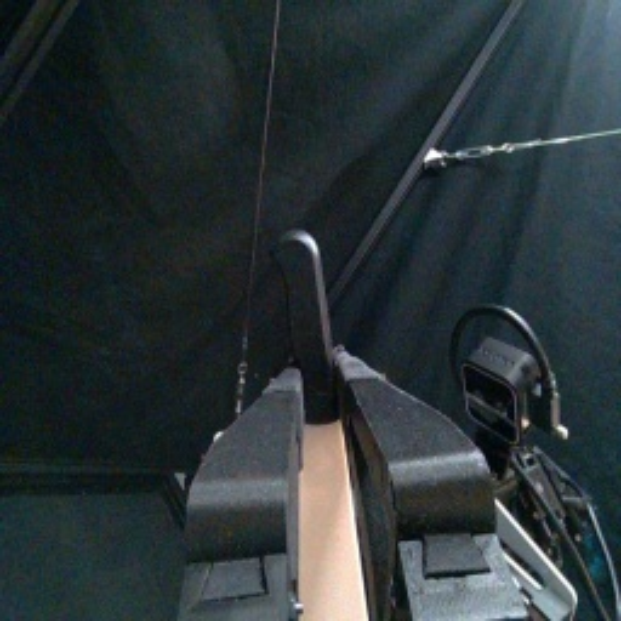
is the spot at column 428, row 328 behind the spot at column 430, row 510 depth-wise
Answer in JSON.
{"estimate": true}

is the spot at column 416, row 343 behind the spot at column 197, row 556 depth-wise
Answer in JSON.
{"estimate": true}

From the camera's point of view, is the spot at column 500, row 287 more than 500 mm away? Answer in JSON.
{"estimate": true}

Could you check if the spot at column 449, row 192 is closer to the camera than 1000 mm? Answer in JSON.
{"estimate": true}

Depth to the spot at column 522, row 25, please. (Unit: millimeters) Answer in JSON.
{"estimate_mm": 785}

